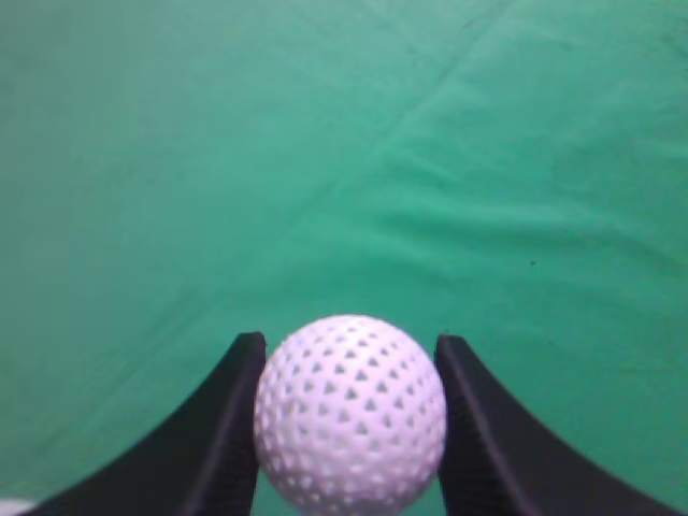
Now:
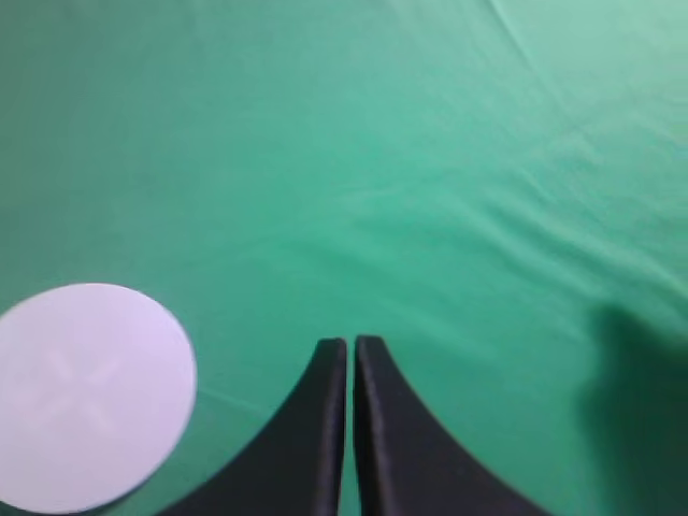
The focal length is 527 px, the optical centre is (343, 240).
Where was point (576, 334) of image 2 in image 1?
[527, 334]
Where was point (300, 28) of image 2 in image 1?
[65, 60]
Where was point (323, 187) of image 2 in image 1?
[175, 271]
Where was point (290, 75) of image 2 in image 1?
[77, 133]
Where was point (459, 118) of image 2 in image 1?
[311, 113]
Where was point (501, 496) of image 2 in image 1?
on the gripper
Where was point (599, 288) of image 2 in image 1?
[535, 267]
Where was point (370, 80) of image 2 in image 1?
[182, 100]
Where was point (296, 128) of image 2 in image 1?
[111, 204]
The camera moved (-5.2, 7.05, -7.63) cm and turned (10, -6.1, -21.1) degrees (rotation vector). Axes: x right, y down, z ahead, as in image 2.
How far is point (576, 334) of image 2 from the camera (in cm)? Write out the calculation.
Match in image 1: (527, 334)
Lens distortion: small
Without the rotation = (527, 334) rotated by (-10, 6.1, 21.1) degrees = (535, 516)
Shift in y = 516 - 334 = 182 px
Pixels from centre = 516 - 240 = 276 px
Depth = (focal length * move down - pixels from centre * move ahead) / shift = (527 * 7.05 - 276 * (-7.63)) / 182 = (3715.35 - (-2105.88)) / 182 = 5821.23 / 182 = 32.0 cm
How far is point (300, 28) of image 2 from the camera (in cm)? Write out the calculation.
Match in image 1: (65, 60)
Lens distortion: small
Without the rotation = (65, 60) rotated by (-10, 6.1, 21.1) degrees = (203, 92)
Shift in x = 203 - 300 = -97 px
Pixels from centre = 203 - 343 = -140 px
Depth = (focal length * move right - pixels from centre * move ahead) / shift = (527 * (-5.2) - (-140) * (-7.63)) / (-97) = (-2740.4 - 1068.2) / (-97) = -3808.6 / (-97) = 39.3 cm
